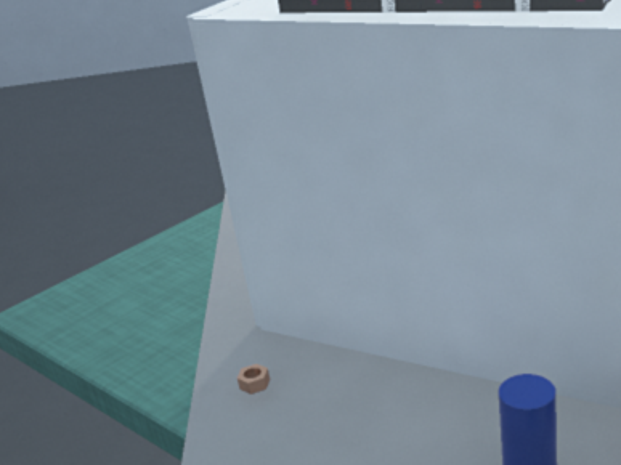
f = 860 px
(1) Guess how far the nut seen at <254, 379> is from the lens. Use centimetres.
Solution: The depth is 59.1 cm.
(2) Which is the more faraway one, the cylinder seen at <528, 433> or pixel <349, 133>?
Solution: Pixel <349, 133>, I'd say.
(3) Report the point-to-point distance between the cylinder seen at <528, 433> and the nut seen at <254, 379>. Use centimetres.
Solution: Roughly 21.2 cm in a straight line.
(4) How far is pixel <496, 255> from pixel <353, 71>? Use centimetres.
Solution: 13.9 cm or so.
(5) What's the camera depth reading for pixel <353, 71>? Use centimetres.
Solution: Pixel <353, 71> sits about 51.3 cm away.
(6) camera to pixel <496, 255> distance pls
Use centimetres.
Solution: Depth: 51.6 cm.
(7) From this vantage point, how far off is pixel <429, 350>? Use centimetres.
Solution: It's roughly 58.1 cm from the lens.
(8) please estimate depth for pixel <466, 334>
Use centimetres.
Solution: Roughly 55.7 cm.
